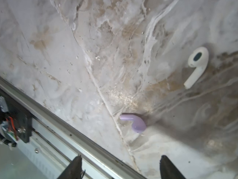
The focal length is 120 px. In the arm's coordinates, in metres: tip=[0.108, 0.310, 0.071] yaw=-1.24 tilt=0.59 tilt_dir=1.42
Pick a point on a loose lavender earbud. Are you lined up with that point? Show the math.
Loose lavender earbud: pixel (135, 123)
Going straight down, the gripper lands at: (142, 132)
Error right in the picture ≈ -0.008 m
Error up in the picture ≈ 0.009 m
Picture right, in the arm's axes = (cos(yaw), sin(yaw)) = (cos(-1.24), sin(-1.24)) = (0.325, -0.946)
Picture up, in the arm's axes = (-sin(yaw), cos(yaw)) = (0.946, 0.325)
Move = error right · picture right + error up · picture up = -0.008 · (0.325, -0.946) + 0.009 · (0.946, 0.325) = (0.006, 0.010) m
New position = tip + move = (0.108, 0.310) + (0.006, 0.010) = (0.114, 0.320) m
Length of the move = √(0.006² + 0.010²) = 0.012 m
Lined up (within 0.02 m)? 0.012 < 0.02, so yes
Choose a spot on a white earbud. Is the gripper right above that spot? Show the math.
White earbud: pixel (195, 65)
Going straight down, the gripper lands at: (142, 132)
Error right in the picture ≈ 0.045 m
Error up in the picture ≈ 0.068 m
Picture right, in the arm's axes = (cos(yaw), sin(yaw)) = (cos(-1.24), sin(-1.24)) = (0.325, -0.946)
Picture up, in the arm's axes = (-sin(yaw), cos(yaw)) = (0.946, 0.325)
Move = error right · picture right + error up · picture up = 0.045 · (0.325, -0.946) + 0.068 · (0.946, 0.325) = (0.079, -0.020) m
New position = tip + move = (0.108, 0.310) + (0.079, -0.020) = (0.187, 0.290) m
Length of the move = √(0.079² + (-0.020)²) = 0.081 m
Lined up (within 0.02 m)? 0.081 ≥ 0.02, so no
